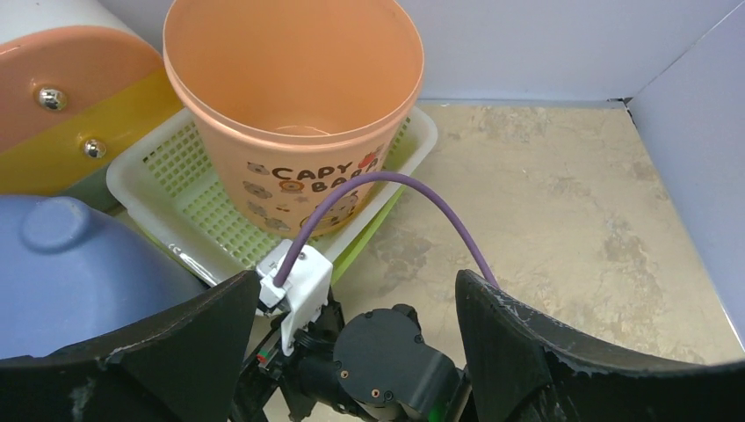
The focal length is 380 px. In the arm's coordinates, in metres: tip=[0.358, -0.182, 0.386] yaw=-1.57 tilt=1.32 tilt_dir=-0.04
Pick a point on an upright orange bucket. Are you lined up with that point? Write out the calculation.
Upright orange bucket: pixel (300, 105)
Going straight down, the gripper lands at: (329, 343)
Error right in the picture ≈ -0.056 m
Error up in the picture ≈ 0.324 m
Picture right, in the arm's axes = (cos(yaw), sin(yaw)) = (cos(-1.57), sin(-1.57)) = (0.001, -1.000)
Picture up, in the arm's axes = (-sin(yaw), cos(yaw)) = (1.000, 0.001)
Move = error right * picture right + error up * picture up = -0.056 * (0.001, -1.000) + 0.324 * (1.000, 0.001) = (0.324, 0.056) m
Goal = tip + move = (0.358, -0.182) + (0.324, 0.056) = (0.682, -0.126) m
Distance to move = sqrt(0.324^2 + 0.056^2) = 0.329 m
Lined up (within 0.02 m)? 0.329 >= 0.02, so no
